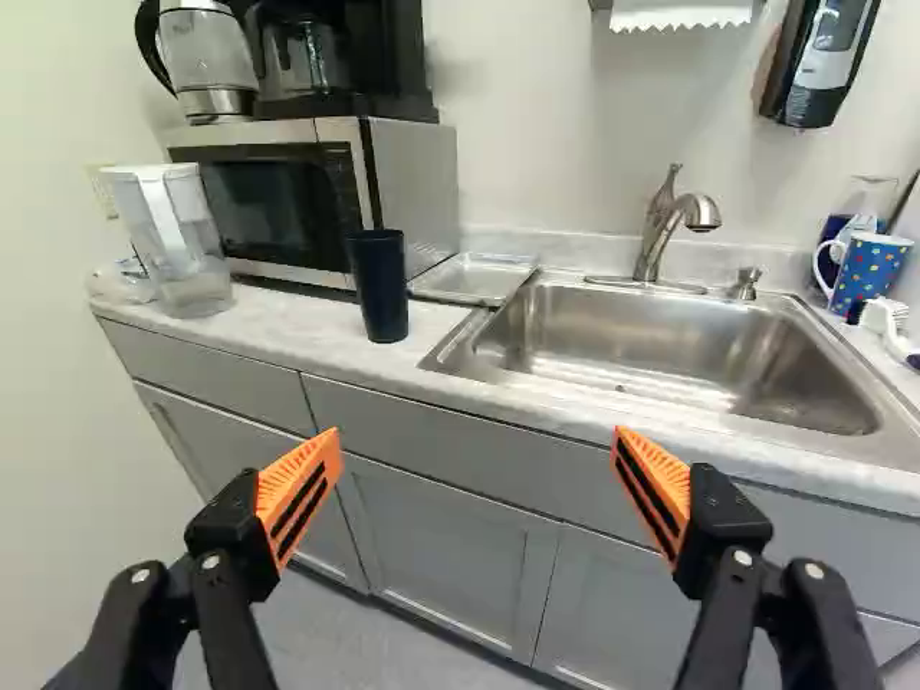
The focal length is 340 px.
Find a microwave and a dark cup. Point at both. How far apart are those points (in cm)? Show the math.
Microwave: pixel (304, 201), depth ≈ 63.8 cm
Dark cup: pixel (381, 285), depth ≈ 51.5 cm
Offset in the image plane ≈ 25.8 cm
Depth offset = 63.8 - 51.5 = 12.3 cm
Straight-line distance = √(offset in the image plane² + depth offset²) = √(25.8² + 12.3²) = 28.6 cm
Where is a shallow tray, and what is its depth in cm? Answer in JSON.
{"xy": [475, 281], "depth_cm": 82.1}
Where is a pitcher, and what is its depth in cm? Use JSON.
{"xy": [180, 245], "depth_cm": 53.6}
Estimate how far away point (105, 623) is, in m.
0.086
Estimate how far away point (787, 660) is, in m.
0.095
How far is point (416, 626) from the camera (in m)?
0.962
